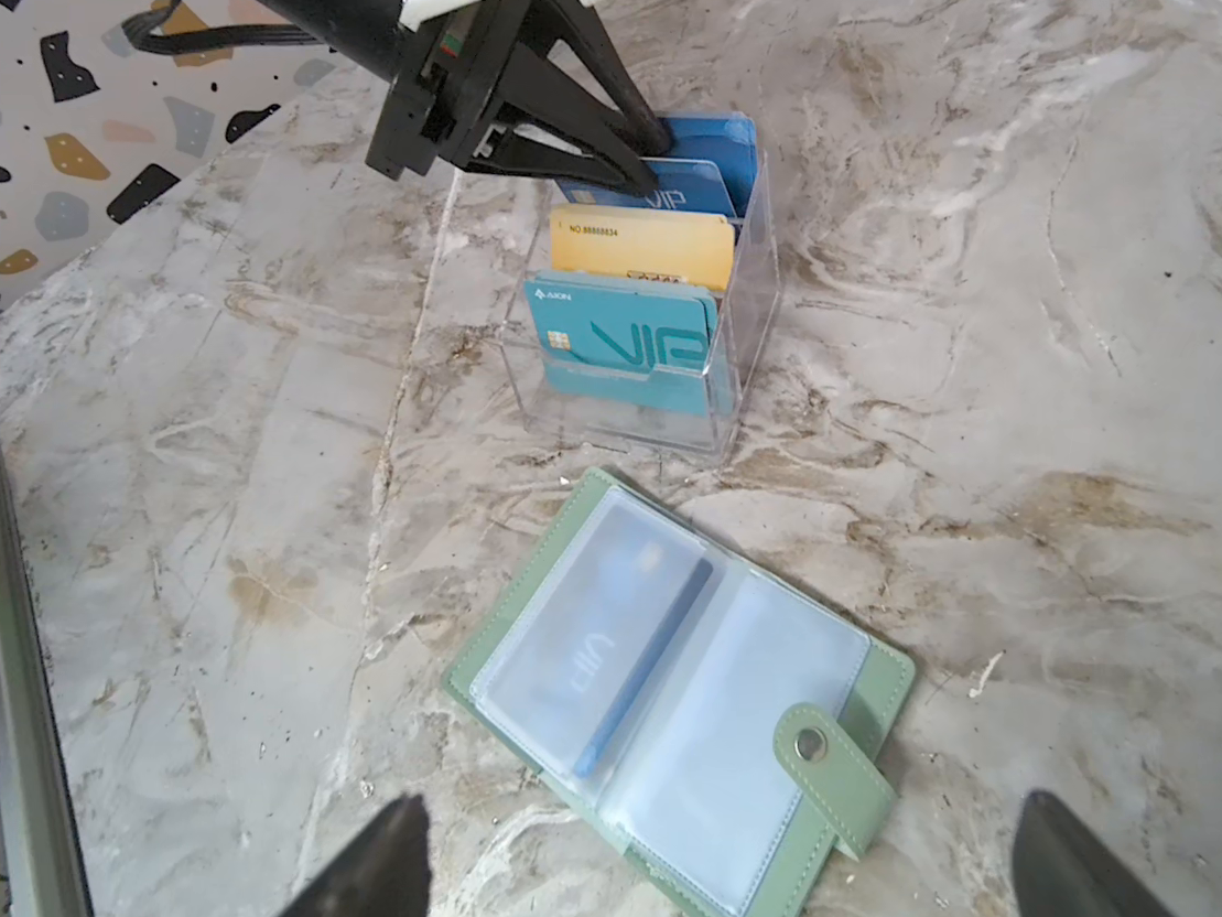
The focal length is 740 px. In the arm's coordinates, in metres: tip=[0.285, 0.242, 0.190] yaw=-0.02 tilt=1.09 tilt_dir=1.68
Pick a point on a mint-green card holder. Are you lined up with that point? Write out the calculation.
Mint-green card holder: at (696, 702)
Spot straight below the gripper: (841, 909)
Gap right in the picture ≈ -0.045 m
Gap up in the picture ≈ 0.059 m
Picture right, in the arm's axes = (cos(yaw), sin(yaw)) = (cos(-0.02), sin(-0.02)) = (1.000, -0.020)
Picture up, in the arm's axes = (-sin(yaw), cos(yaw)) = (0.020, 1.000)
Move = gap right × picture right + gap up × picture up = -0.045 × (1.000, -0.020) + 0.059 × (0.020, 1.000) = (-0.044, 0.060) m
Goal = tip + move = (0.285, 0.242) + (-0.044, 0.060) = (0.241, 0.302) m
Length of the move = √((-0.044)² + 0.060²) = 0.074 m
Lined up (within 0.02 m)? 0.074 ≥ 0.02, so no
